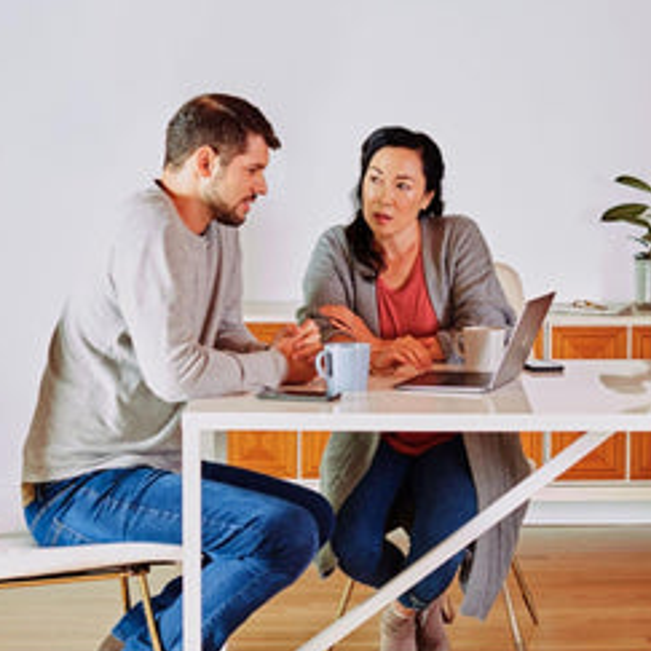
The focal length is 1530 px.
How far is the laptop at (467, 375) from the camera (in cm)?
303.7
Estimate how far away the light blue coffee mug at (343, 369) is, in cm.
291.8
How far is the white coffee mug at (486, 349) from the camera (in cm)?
322.1
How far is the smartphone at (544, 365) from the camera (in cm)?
332.8
